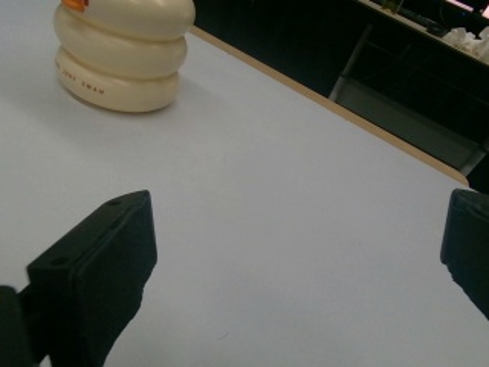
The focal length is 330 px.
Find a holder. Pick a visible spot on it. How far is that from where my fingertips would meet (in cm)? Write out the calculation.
Where the fingertips would meet: pixel (294, 202), depth ≈ 11.2 cm
Holder: pixel (119, 57), depth ≈ 25.0 cm
Forward = object depth - fingertip depth = 25.0 - 11.2 = 13.8 cm
Right of the fingertips ≈ -12.1 cm
Down from the fingertips ≈ -10.2 cm
Distance = √(forward² + right² + down²) = √(13.8² + (-12.1)² + (-10.2)²) = 21.0 cm
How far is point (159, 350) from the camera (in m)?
0.155
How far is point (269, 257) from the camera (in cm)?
22.4
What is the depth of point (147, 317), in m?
0.165
